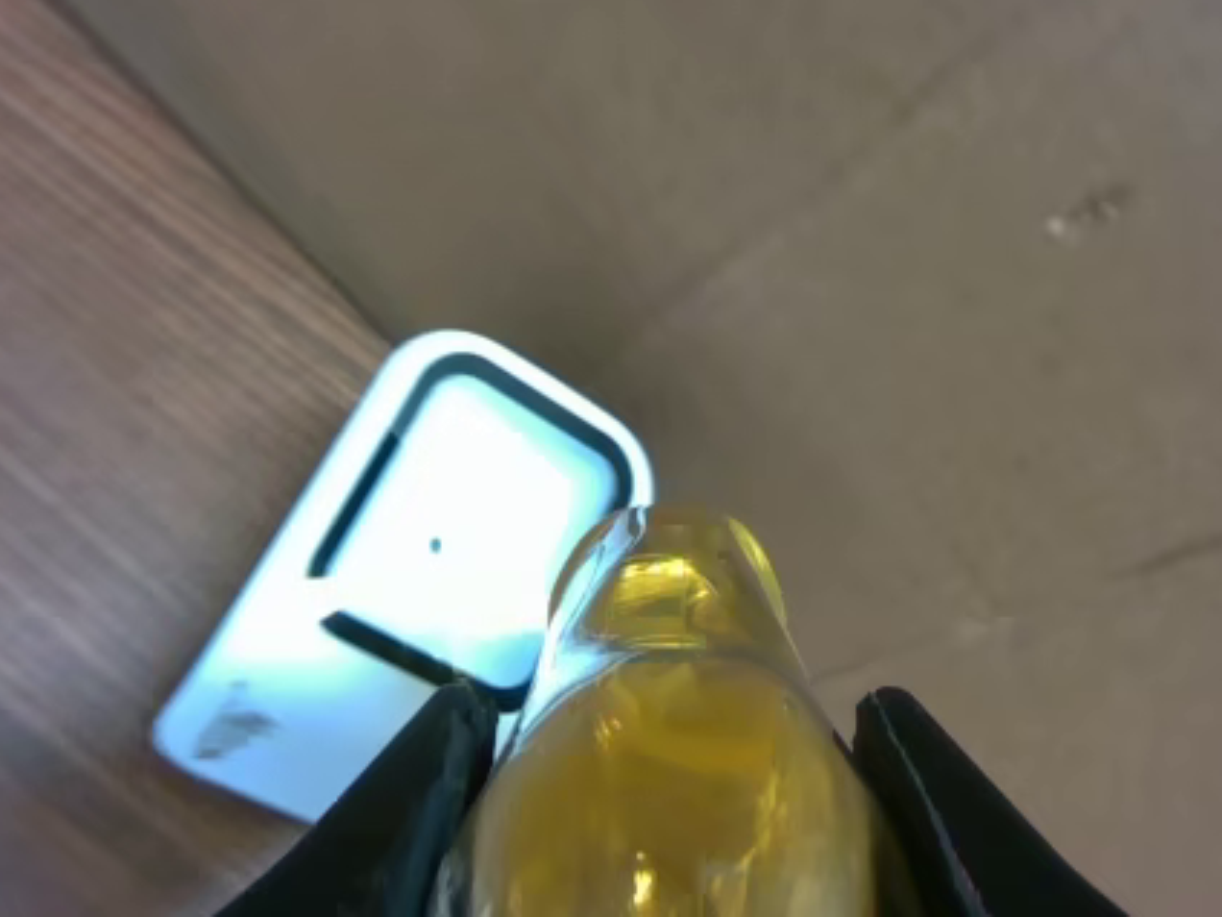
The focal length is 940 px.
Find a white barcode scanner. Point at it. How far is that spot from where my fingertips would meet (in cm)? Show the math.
Where the fingertips would meet: at (695, 737), depth ~ 9.5 cm
White barcode scanner: at (479, 465), depth ~ 25.5 cm
Ahead = object depth - fingertip depth = 25.5 - 9.5 = 16.0 cm
Right of the fingertips ~ -5.9 cm
Down from the fingertips ~ -1.5 cm
Total distance = sqrt(ahead**2 + right**2 + down**2) = sqrt(16.0**2 + (-5.9)**2 + (-1.5)**2) = 17.1 cm
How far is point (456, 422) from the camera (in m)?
0.26
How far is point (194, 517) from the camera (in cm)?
28.5
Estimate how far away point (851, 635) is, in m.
0.33
